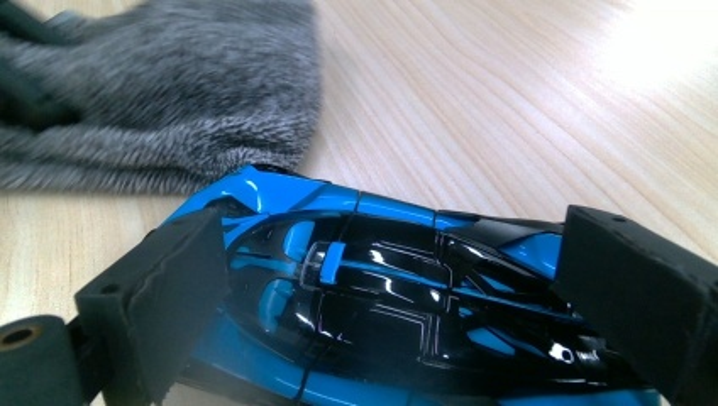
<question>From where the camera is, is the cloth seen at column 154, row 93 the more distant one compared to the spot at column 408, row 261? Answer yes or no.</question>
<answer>yes</answer>
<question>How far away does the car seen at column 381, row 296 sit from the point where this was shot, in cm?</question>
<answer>9.0</answer>
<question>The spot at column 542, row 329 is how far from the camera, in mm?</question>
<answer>87</answer>
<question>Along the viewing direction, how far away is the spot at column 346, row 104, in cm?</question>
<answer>17.8</answer>
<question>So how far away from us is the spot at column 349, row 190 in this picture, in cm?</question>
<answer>12.1</answer>
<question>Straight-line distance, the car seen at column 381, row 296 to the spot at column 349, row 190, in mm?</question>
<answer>42</answer>
